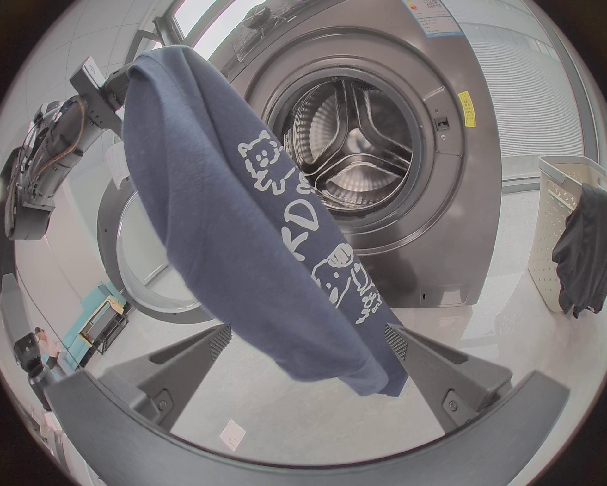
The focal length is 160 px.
Prompt: What's the depth to the spot at (x=404, y=151)?
Response: Approximately 440 millimetres

Prompt: Compare the depth of the spot at (x=278, y=119) and the spot at (x=371, y=172). Which is farther?
Response: The spot at (x=371, y=172)

Prompt: am i right that the spot at (x=427, y=222) is further from camera than the spot at (x=402, y=248)
Response: No

Prompt: Work out how far the spot at (x=413, y=308) is from the camera's viewpoint.
Response: Approximately 426 millimetres

